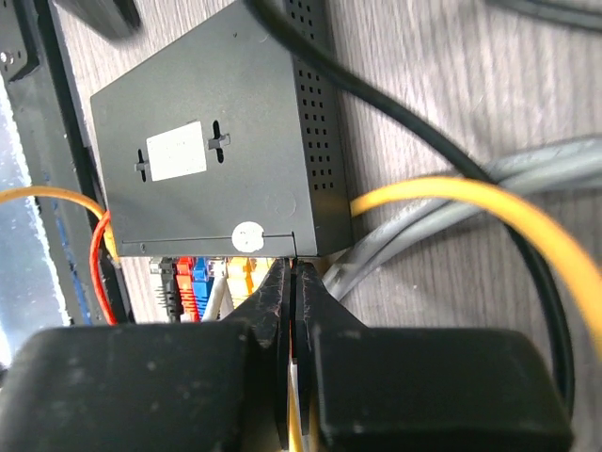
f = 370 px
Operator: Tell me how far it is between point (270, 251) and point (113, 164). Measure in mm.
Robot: 125 millimeters
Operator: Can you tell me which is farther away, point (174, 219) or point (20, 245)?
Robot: point (20, 245)
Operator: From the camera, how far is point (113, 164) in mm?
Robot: 210 millimeters
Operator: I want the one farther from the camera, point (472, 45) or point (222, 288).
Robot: point (222, 288)
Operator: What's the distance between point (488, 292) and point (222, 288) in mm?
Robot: 116 millimeters
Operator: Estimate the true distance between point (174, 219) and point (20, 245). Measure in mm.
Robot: 393 millimeters
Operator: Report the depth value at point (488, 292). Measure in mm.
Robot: 130 millimeters
